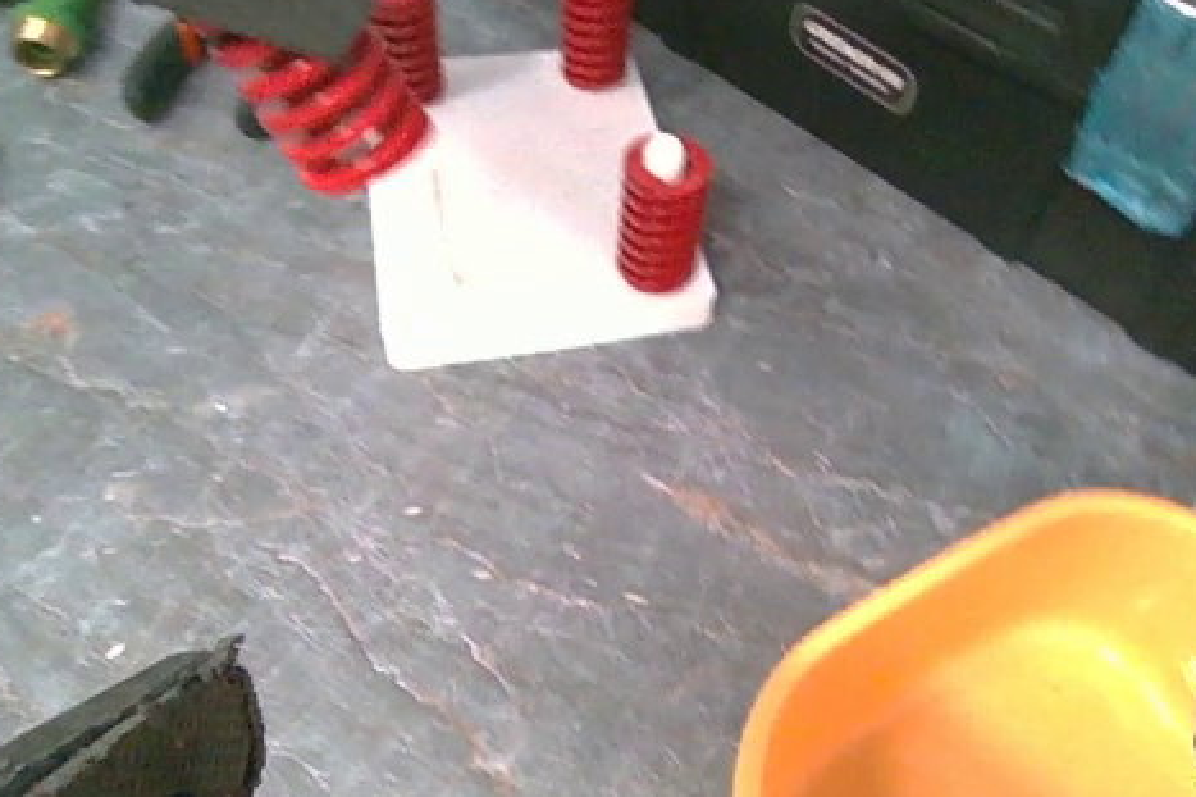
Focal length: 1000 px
Could you tell me the width of the small red spring at (667,167)?
Answer: ~29 mm.
How far are the small red spring at (667,167) and the large red spring at (344,121) from each other?
Answer: ~156 mm.
